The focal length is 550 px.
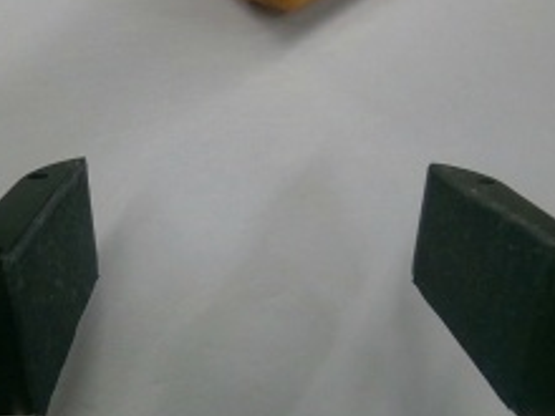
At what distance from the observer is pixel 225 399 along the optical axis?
0.11m

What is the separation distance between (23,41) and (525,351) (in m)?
0.13

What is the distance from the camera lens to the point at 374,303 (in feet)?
0.41

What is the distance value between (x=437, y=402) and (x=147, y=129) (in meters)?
0.09

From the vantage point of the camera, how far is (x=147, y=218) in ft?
0.39

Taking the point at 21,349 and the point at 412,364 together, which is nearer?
the point at 21,349

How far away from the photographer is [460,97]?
15.7 centimetres

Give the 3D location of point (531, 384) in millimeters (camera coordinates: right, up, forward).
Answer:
(34, -24, 78)

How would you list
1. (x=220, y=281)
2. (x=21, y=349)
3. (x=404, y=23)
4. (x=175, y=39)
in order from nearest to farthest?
(x=21, y=349) < (x=220, y=281) < (x=175, y=39) < (x=404, y=23)

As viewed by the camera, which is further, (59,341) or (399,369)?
(399,369)

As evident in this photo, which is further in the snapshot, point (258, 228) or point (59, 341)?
point (258, 228)

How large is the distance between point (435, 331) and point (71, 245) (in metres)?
0.08

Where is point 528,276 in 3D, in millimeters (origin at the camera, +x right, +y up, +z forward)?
(33, -9, 77)

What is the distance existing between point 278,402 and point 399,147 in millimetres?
72

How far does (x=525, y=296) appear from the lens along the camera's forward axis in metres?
0.08

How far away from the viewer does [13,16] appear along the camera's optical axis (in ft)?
0.45

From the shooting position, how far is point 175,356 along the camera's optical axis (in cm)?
10.8

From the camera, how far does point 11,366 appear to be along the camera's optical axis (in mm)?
68

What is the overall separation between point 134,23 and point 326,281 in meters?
0.08

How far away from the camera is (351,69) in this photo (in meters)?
0.15

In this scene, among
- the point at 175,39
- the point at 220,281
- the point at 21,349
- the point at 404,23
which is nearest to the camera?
the point at 21,349

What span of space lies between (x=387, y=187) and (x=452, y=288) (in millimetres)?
47

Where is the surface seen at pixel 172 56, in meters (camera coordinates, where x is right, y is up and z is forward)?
(-0.028, 0.040, 0.142)
